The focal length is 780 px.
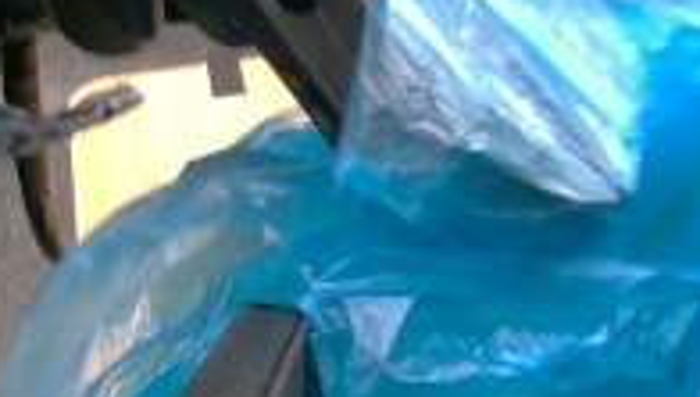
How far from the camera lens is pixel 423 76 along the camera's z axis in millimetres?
89

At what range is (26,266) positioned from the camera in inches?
49.02

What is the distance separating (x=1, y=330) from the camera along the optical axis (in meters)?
1.163

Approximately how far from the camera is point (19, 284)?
122.0cm

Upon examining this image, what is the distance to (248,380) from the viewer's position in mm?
77
